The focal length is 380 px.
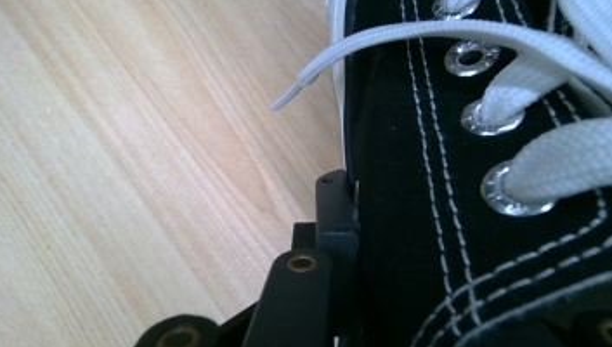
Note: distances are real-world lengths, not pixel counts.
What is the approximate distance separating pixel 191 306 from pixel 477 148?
12.1cm

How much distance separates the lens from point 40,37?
169mm

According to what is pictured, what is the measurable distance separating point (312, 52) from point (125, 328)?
5.18 inches

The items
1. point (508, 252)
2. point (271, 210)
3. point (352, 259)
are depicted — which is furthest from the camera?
point (271, 210)

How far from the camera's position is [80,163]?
0.159m

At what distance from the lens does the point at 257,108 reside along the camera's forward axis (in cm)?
15.5

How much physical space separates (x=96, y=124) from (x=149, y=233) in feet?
0.171

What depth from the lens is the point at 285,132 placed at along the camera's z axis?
0.152 metres

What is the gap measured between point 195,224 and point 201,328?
0.094 m

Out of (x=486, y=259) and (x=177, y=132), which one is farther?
(x=177, y=132)

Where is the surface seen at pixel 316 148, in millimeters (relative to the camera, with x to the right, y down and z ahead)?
(4, -10, 150)

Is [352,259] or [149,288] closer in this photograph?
[352,259]

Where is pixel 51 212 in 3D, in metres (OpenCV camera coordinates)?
(-0.104, 0.016, 0.158)

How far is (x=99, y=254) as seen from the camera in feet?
0.501

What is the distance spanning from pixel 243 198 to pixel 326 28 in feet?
0.257

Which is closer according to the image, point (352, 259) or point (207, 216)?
point (352, 259)

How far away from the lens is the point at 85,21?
0.168 metres

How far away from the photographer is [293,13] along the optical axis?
0.523ft

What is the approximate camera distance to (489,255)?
0.060 metres

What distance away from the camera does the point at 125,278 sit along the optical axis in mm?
150

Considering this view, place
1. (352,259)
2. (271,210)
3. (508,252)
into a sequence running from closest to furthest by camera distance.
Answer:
(508,252) < (352,259) < (271,210)

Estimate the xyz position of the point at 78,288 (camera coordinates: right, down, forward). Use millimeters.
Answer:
(-89, 46, 152)

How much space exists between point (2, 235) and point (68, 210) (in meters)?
0.029
